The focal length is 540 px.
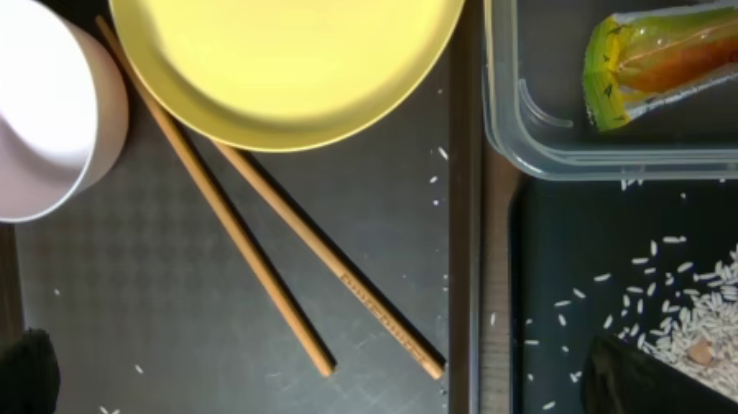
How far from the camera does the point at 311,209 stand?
288 millimetres

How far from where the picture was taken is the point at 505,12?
0.827 feet

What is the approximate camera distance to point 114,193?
0.306 metres

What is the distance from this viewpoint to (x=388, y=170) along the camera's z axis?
27.8 cm

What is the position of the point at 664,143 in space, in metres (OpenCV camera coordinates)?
(0.132, -0.029, 0.253)

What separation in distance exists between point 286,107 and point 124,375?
0.200m

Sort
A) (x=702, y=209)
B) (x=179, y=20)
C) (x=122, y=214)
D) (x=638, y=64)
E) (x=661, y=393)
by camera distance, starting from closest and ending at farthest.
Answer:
(x=661, y=393) < (x=638, y=64) < (x=702, y=209) < (x=179, y=20) < (x=122, y=214)

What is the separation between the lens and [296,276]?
29.6 centimetres

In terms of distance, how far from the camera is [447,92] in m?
0.266

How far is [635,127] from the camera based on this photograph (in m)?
0.252

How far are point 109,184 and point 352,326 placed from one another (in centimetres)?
16.6

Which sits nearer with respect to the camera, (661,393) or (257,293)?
(661,393)

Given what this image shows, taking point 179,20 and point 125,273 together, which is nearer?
point 179,20

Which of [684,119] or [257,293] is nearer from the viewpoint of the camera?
[684,119]

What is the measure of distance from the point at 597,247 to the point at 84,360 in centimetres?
30.8

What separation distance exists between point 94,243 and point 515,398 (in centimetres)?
25.6

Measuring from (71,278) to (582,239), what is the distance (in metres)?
0.296

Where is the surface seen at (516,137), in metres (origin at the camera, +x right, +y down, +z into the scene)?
(0.043, -0.021, 0.163)

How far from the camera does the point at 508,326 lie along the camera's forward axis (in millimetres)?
281

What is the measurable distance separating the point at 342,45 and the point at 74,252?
0.209 metres

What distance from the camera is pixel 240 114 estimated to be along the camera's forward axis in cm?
28.2

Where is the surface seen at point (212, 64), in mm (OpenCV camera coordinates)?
(-85, -78, 281)

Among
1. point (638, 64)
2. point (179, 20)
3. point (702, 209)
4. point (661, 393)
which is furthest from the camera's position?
point (179, 20)
